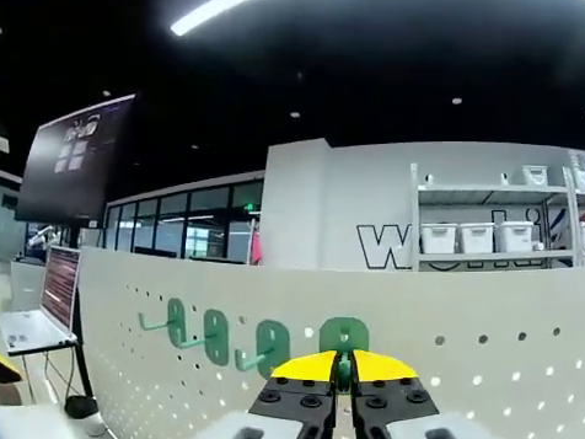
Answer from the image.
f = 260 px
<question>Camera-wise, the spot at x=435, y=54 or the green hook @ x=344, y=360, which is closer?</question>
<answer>The nearer one is the green hook @ x=344, y=360.</answer>
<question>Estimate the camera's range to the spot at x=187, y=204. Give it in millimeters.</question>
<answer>4518mm, roughly.</answer>
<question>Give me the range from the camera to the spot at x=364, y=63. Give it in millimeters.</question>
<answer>The spot at x=364, y=63 sits about 1821mm away.</answer>
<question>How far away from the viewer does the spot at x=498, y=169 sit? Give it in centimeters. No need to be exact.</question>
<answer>About 210cm from the camera.</answer>
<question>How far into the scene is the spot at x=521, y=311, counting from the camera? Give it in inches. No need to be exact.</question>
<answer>About 4in from the camera.</answer>
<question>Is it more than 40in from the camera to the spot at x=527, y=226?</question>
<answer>yes</answer>
